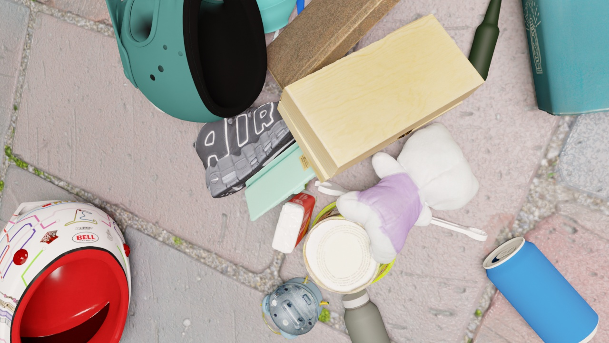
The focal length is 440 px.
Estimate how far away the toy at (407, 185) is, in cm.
61.5
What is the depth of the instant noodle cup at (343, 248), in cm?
68.4
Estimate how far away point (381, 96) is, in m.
0.548
